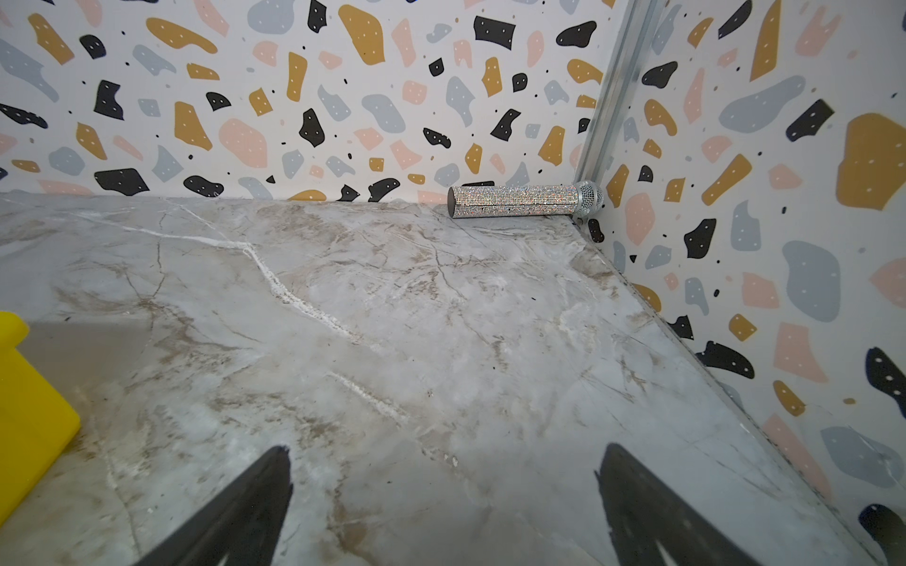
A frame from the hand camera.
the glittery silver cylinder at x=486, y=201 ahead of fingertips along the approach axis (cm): 35
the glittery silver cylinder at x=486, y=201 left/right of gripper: right
